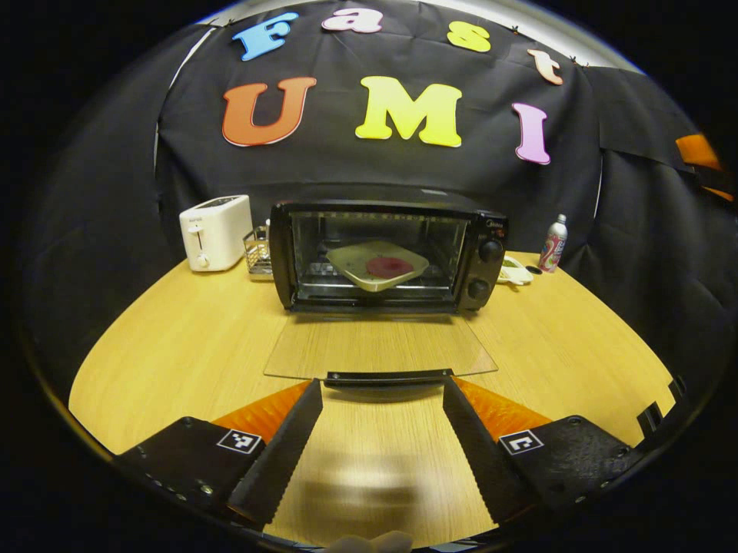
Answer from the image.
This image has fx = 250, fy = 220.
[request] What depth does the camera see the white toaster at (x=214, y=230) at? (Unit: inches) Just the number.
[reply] 16.1
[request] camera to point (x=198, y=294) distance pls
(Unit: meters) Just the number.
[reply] 0.380
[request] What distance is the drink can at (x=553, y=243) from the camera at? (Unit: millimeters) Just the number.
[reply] 494
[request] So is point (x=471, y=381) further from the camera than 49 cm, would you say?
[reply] No
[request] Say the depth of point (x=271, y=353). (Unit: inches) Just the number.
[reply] 11.0
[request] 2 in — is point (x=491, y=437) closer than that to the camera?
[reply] No
